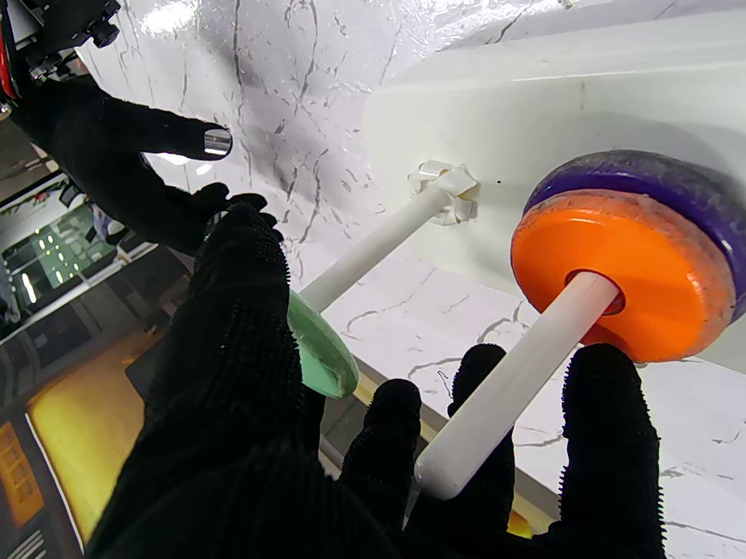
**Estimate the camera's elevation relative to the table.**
13.8 centimeters

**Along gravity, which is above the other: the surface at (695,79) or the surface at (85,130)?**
The surface at (85,130)

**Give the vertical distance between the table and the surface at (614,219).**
5.9 centimeters

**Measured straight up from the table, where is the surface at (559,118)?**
3.5 centimeters

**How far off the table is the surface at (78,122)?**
10.9 centimeters

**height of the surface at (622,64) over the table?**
3.4 centimeters

